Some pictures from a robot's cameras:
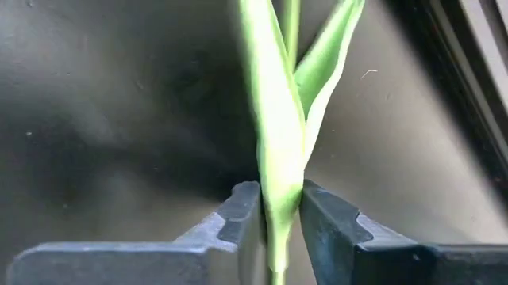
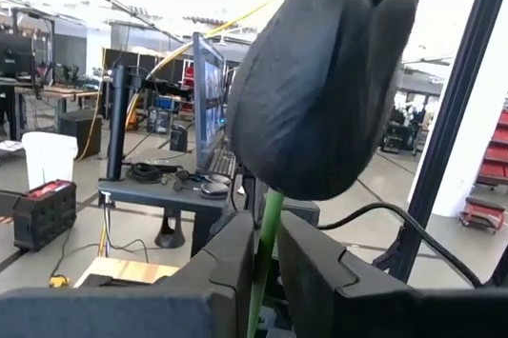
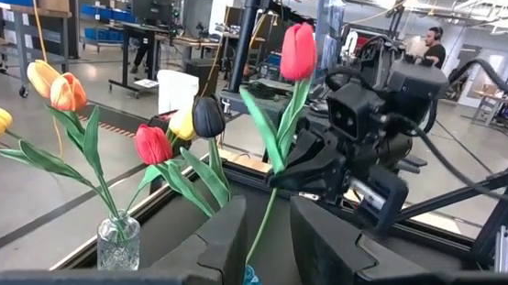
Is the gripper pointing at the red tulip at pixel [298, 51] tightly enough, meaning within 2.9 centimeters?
nope

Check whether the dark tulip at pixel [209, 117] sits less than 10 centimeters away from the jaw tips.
nope

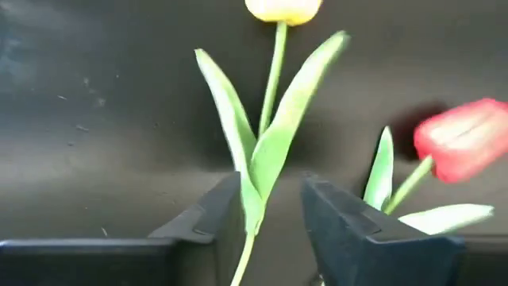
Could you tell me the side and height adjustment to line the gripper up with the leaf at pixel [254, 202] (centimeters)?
Shift it 1 centimeter left and 2 centimeters down.

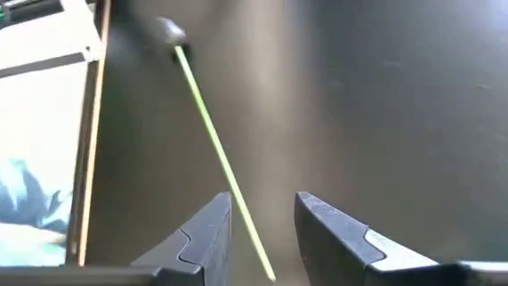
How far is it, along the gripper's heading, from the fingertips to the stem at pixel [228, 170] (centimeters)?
19 centimeters forward.

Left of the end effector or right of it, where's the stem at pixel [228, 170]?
I'd say left.

